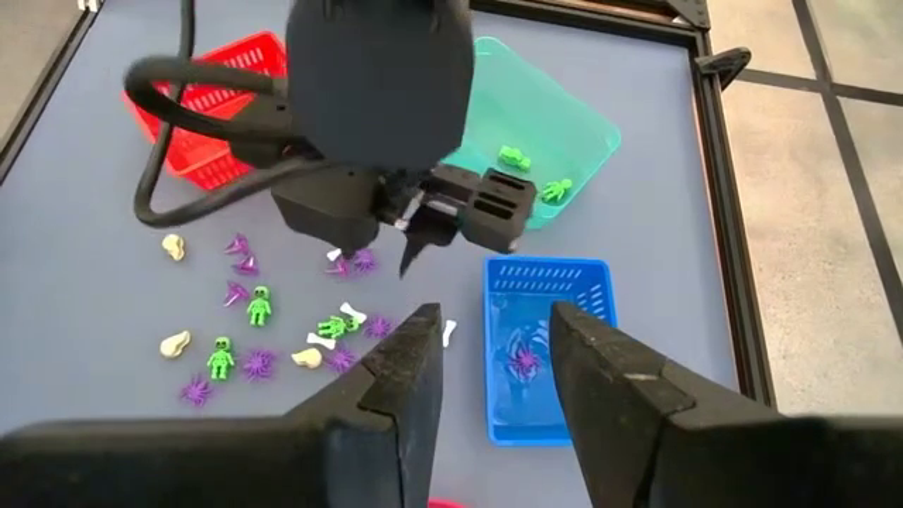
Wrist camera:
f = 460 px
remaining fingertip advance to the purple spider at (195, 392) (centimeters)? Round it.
Roughly 21 cm.
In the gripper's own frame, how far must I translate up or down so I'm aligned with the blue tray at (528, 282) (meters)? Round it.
The gripper's vertical error to the blue tray at (528, 282), expressed in its own frame, is 0.12 m down.
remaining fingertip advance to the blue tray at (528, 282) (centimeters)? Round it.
Roughly 30 cm.
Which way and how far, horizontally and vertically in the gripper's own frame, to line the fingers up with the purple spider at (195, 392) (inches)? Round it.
The sideways and vertical offset from the gripper's axis to the purple spider at (195, 392) is 9 in to the left and 7 in down.
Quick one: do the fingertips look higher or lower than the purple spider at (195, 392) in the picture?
In the picture, the fingertips appear higher than the purple spider at (195, 392).
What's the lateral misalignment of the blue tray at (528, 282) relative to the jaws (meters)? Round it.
Estimate: 0.06 m to the right.
